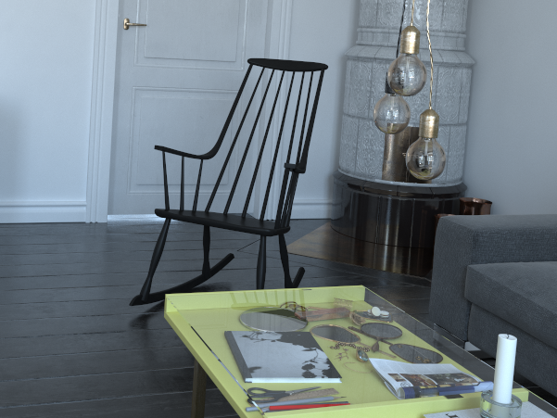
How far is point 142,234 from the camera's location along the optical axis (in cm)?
440

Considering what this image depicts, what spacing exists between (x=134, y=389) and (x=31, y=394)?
1.02 feet

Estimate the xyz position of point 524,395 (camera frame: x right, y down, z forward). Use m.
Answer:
(3.01, 2.26, 10.83)

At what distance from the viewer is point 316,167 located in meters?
5.09

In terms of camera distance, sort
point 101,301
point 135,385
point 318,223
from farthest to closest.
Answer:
point 318,223 → point 101,301 → point 135,385

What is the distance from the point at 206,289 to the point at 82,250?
30.8 inches

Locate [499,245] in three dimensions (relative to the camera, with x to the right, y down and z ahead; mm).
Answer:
(774, 120, 3013)

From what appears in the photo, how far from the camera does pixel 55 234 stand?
14.0 feet

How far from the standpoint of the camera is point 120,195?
4.69 meters

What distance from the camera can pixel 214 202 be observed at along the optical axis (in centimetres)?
493

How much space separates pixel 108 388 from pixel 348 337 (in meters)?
8.20

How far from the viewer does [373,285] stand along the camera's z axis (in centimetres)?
389

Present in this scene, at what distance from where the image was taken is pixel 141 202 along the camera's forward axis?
475cm

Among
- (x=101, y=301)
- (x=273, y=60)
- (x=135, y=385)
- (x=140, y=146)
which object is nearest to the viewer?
(x=135, y=385)

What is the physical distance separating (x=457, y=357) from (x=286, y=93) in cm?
739

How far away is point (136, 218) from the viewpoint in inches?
188

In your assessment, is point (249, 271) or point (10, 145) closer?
point (249, 271)

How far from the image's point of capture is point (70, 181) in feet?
14.8

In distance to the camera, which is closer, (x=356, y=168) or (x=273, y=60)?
(x=273, y=60)

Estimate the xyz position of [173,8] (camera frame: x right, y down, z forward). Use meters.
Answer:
(-0.60, -1.14, 4.56)

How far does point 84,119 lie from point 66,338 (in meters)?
1.83

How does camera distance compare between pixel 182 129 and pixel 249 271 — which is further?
pixel 182 129

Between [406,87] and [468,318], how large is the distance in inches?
65.5
